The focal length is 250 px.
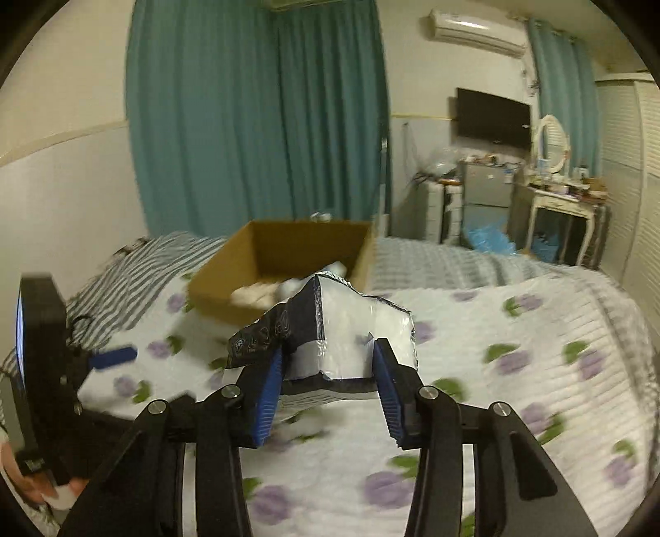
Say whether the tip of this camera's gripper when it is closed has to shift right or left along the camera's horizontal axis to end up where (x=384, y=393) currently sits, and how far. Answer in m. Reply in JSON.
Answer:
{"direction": "right", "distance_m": 0.020}

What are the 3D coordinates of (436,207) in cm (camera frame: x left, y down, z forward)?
(-75.3, -49.1, 162.6)

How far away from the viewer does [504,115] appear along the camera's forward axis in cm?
139.1

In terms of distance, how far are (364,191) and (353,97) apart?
86.4 cm

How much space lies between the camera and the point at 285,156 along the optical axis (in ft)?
6.72

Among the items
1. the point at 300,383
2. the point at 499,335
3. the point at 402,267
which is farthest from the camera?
the point at 402,267

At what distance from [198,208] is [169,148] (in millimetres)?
365

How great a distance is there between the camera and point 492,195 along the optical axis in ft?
4.90

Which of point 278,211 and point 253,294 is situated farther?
point 278,211

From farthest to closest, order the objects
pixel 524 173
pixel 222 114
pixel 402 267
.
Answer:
1. pixel 524 173
2. pixel 222 114
3. pixel 402 267

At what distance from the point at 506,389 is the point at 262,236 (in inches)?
17.14

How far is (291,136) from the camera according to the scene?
1.97 m

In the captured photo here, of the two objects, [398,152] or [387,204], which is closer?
[398,152]

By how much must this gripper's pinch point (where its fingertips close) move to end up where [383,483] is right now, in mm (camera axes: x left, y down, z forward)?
(-49, 154, 45)

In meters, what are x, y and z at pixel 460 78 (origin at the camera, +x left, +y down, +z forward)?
(-1.076, -1.619, 1.387)

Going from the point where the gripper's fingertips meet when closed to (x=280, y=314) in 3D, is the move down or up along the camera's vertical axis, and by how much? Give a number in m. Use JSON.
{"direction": "up", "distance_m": 0.018}

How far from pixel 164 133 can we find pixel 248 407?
123.2 centimetres

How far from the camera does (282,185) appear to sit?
6.700ft

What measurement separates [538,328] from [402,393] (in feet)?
1.06

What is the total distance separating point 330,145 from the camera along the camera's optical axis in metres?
2.00

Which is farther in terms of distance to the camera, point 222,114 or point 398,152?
point 398,152

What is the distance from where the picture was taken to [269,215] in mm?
1870

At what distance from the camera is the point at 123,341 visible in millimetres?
314

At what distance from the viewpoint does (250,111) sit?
4.698 feet

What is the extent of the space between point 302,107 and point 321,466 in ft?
7.76

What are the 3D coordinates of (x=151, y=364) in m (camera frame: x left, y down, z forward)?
(0.277, 0.136, 0.311)

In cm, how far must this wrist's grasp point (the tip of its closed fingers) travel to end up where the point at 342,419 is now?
17.4
